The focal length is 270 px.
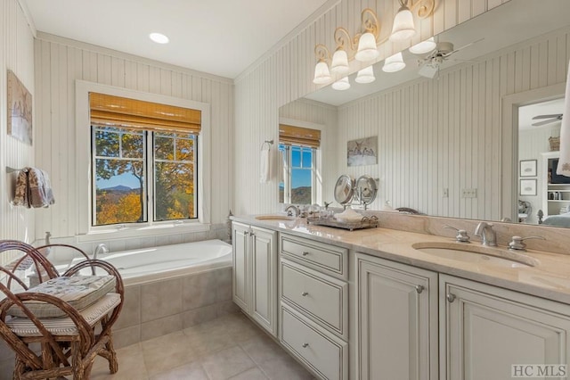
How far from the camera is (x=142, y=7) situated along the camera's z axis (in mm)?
2131

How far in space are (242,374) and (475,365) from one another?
140 cm

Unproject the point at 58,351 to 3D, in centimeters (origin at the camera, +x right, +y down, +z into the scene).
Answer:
(-114, 81, 135)

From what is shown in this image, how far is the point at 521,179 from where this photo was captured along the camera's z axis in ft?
3.92

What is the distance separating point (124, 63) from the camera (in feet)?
9.61

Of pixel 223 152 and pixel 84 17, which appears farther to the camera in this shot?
pixel 223 152

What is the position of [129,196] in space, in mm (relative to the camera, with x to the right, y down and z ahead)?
(-1811, 78, 3113)

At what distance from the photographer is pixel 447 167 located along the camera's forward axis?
144 cm

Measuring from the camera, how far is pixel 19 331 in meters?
1.26

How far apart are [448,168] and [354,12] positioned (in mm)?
1299

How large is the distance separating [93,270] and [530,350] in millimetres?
2482

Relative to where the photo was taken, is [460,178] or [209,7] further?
[209,7]

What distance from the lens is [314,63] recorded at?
229 centimetres

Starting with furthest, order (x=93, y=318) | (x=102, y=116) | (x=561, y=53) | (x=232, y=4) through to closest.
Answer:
1. (x=102, y=116)
2. (x=232, y=4)
3. (x=93, y=318)
4. (x=561, y=53)

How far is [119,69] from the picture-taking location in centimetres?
290

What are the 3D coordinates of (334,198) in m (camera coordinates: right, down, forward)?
(0.39, 0.07, 2.13)

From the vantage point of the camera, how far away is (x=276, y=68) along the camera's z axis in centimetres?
276

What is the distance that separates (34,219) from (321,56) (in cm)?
299

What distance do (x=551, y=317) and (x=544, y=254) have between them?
1.55ft

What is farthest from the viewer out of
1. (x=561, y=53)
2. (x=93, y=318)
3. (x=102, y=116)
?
(x=102, y=116)

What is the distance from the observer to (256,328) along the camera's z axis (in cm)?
232

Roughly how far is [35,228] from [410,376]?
3.23 meters

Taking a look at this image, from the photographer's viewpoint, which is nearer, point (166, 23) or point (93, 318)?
point (93, 318)
